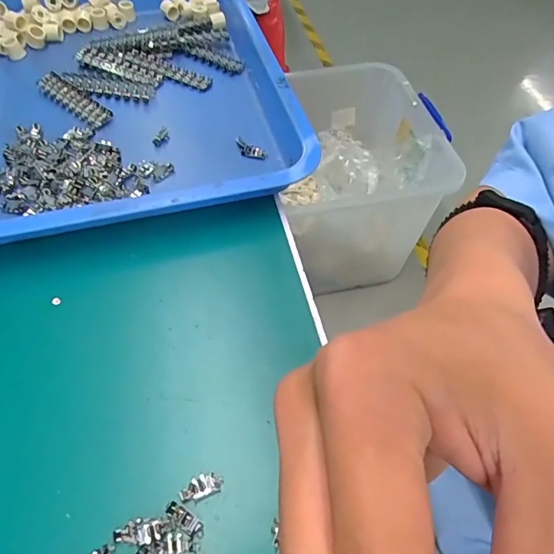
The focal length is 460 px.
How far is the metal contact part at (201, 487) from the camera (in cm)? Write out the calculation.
Opposite edges: (179, 497), (221, 478)
Actual span: about 2.8 cm
Span in the image = sqrt((221 - 179)^2 + (497 - 478)^2) = 46 px
Distance from the camera = focal length * actual span / span in the image = 460 * 2.8 / 46 = 28.0 cm
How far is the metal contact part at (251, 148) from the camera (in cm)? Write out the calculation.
Opposite edges: (235, 139), (266, 157)
Actual span: about 3.6 cm
Span in the image = sqrt((266 - 235)^2 + (157 - 139)^2) = 36 px
Distance from the camera = focal length * actual span / span in the image = 460 * 3.6 / 36 = 46.0 cm
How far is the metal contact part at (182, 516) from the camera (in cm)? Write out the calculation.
Opposite edges: (169, 504), (202, 532)
Actual span: about 2.6 cm
Span in the image = sqrt((202 - 169)^2 + (532 - 504)^2) = 43 px
Distance from the camera = focal length * actual span / span in the image = 460 * 2.6 / 43 = 27.8 cm
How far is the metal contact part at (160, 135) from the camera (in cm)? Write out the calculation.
Opposite edges: (167, 128), (154, 145)
Actual span: about 2.2 cm
Span in the image = sqrt((167 - 154)^2 + (145 - 128)^2) = 21 px
Distance from the camera = focal length * actual span / span in the image = 460 * 2.2 / 21 = 48.2 cm
